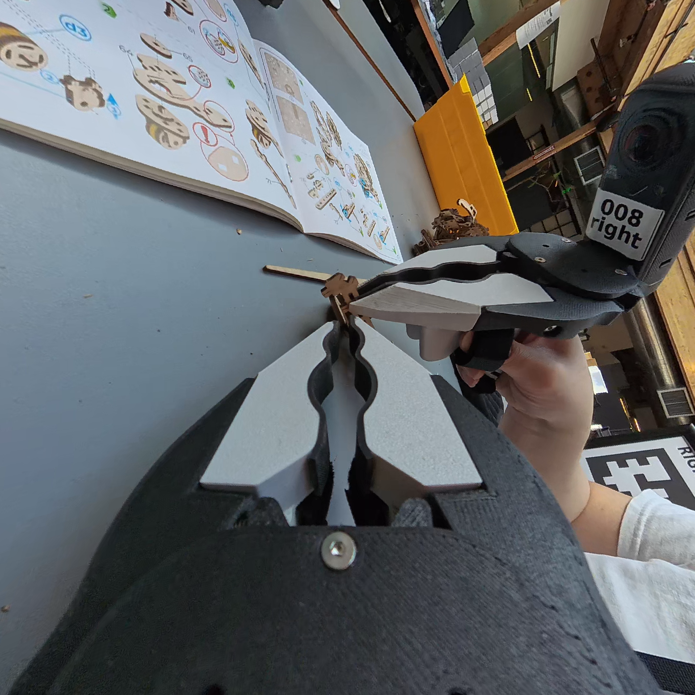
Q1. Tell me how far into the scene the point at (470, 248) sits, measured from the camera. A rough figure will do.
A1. I'd estimate 19 cm.

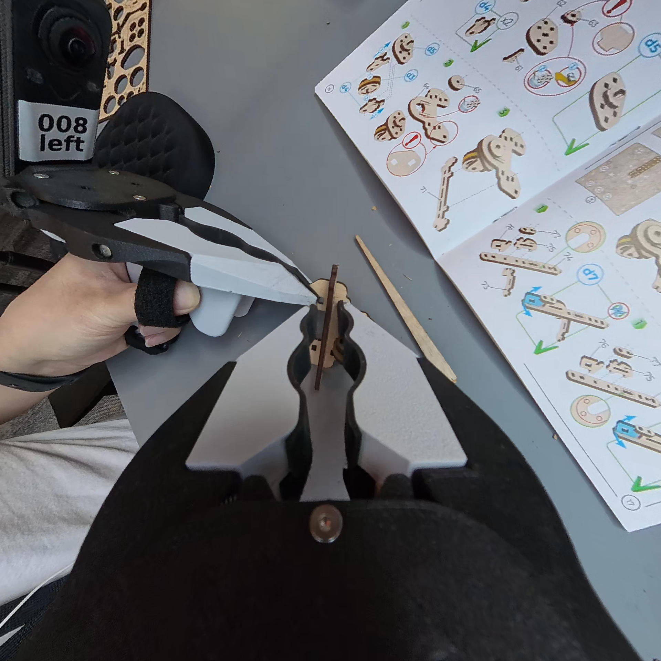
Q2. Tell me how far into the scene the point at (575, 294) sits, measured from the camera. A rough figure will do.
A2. I'd estimate 13 cm.

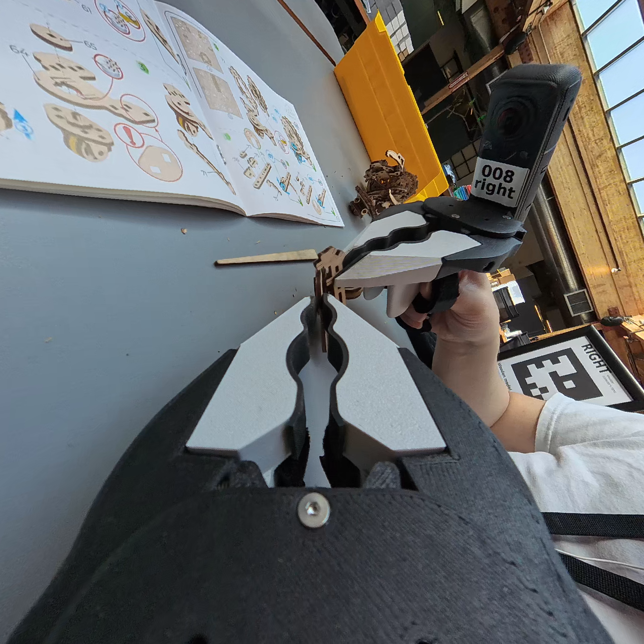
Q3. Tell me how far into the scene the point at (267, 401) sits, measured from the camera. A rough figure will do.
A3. I'd estimate 8 cm.

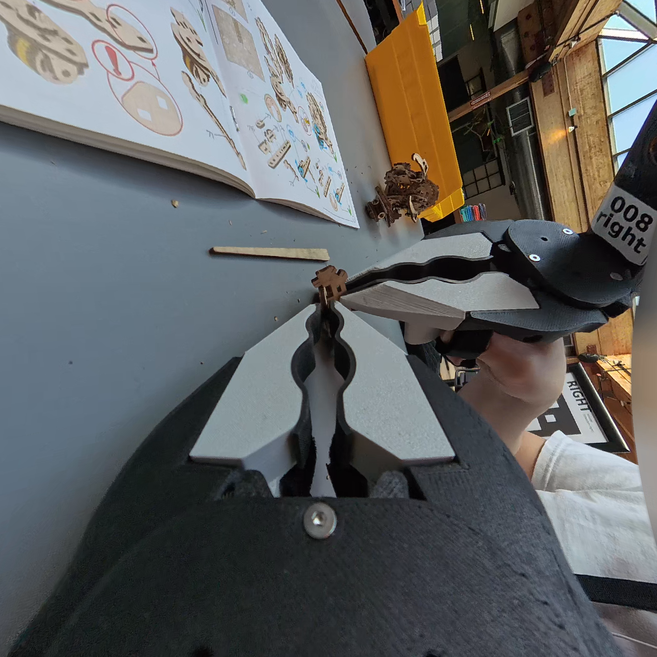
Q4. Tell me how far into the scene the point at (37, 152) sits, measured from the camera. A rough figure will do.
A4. I'd estimate 7 cm.

